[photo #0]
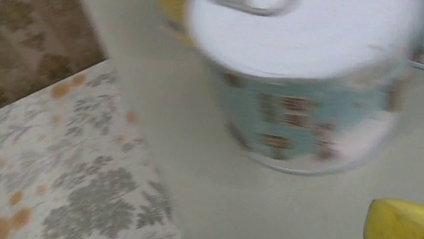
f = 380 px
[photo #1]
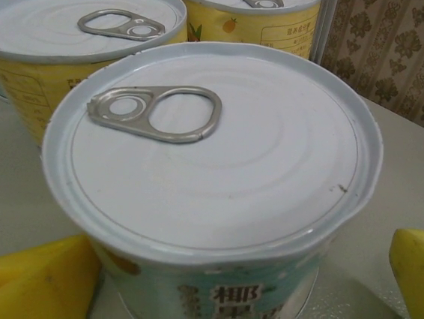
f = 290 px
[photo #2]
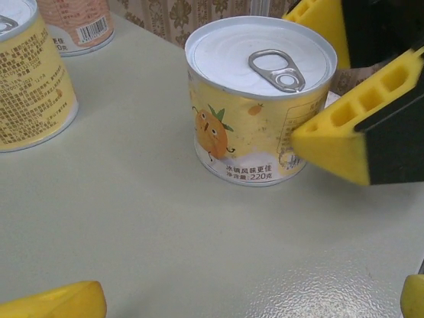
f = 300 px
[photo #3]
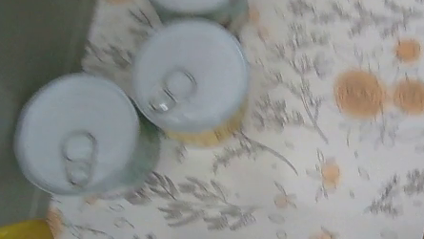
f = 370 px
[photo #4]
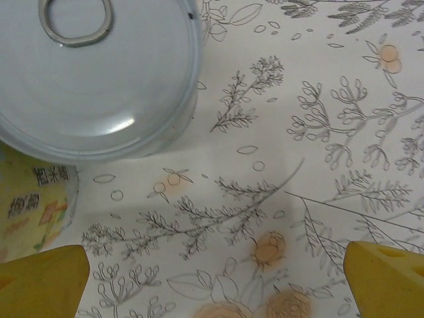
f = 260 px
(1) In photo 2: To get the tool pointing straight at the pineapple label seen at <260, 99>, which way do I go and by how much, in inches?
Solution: Jog 0 inches right and 2 inches up.
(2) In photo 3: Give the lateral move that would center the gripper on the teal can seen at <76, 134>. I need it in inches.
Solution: 4 inches left, approximately.
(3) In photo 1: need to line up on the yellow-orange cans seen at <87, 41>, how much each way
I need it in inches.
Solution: 2 inches left and 2 inches up.
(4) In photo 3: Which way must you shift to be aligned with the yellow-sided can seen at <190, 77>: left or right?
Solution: Pretty sure it's left.
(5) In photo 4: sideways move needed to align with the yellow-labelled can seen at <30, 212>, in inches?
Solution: 3 inches left, roughly.
